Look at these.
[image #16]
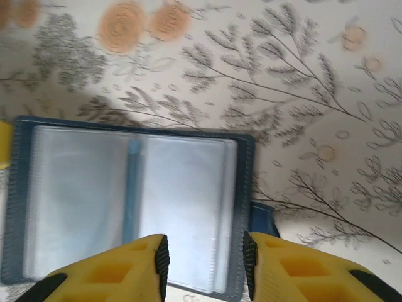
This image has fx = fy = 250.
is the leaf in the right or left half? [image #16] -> Right
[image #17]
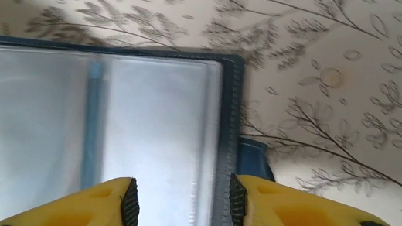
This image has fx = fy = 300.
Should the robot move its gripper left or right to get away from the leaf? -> Left
